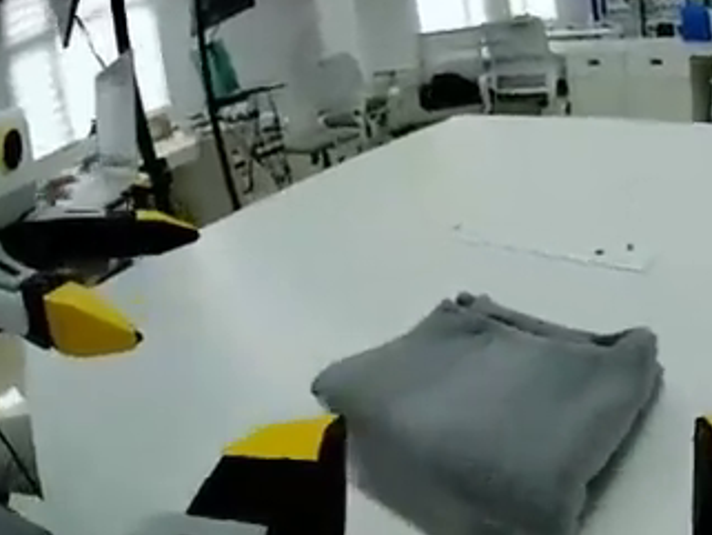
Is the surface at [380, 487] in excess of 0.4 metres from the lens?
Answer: No.
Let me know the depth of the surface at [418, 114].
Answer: 2.813 metres.
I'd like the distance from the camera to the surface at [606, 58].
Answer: 2.259 metres.
